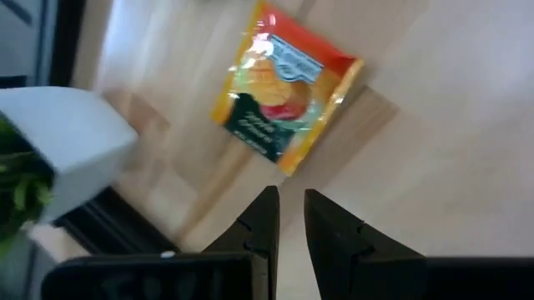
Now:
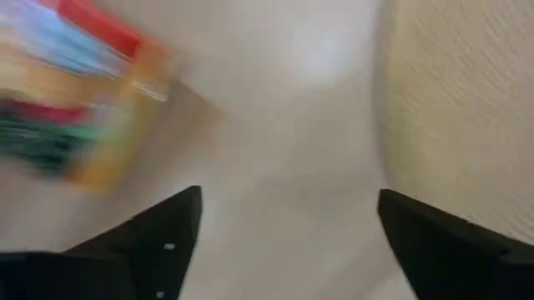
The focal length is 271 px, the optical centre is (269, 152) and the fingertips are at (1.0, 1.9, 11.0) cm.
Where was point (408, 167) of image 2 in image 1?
out of view
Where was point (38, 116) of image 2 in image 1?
[274, 116]
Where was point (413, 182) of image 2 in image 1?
out of view
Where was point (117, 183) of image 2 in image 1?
[300, 166]
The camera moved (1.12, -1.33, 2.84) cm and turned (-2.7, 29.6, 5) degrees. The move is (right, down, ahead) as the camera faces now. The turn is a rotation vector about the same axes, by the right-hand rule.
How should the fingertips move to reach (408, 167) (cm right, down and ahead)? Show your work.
Match in image 1: out of view, so can't triangulate
Depth by eye ≈ 17.0 cm
Right of the camera = (x - centre x) * depth / focal length = (408 - 269) * 17.0 / 271 = 8.7 cm
Down from the camera = (y - centre y) * depth / focal length = (167 - 152) * 17.0 / 271 = 0.9 cm
Offset = (right, down, depth) - fingertips = (8.7, 0.9, 17.0) - (1.0, 1.9, 11.0) = (7.7, -1.0, 6.0) cm
Would the fingertips close on that exact spot? no
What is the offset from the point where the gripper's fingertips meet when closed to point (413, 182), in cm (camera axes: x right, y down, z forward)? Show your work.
Match in image 1: out of view, so can't triangulate
Depth by eye ≈ 17.4 cm
Right of the camera = (x - centre x) * depth / focal length = (413 - 269) * 17.4 / 271 = 9.2 cm
Down from the camera = (y - centre y) * depth / focal length = (182 - 152) * 17.4 / 271 = 1.9 cm
Offset = (right, down, depth) - fingertips = (9.2, 1.9, 17.4) - (1.0, 1.9, 11.0) = (8.2, 0.0, 6.4) cm
Would the fingertips close on that exact spot? no
